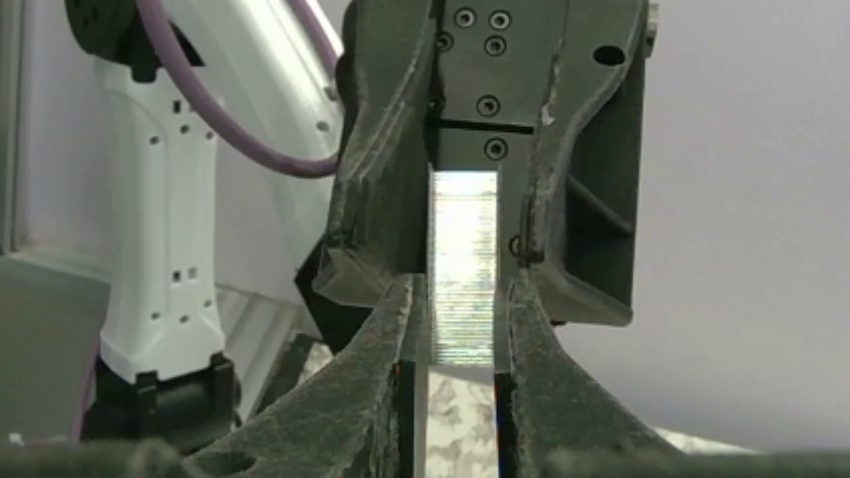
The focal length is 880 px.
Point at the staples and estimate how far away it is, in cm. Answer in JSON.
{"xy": [463, 268], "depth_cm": 14.3}
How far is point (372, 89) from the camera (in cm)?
20.6
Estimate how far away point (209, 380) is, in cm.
56.0
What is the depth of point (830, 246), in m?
0.837
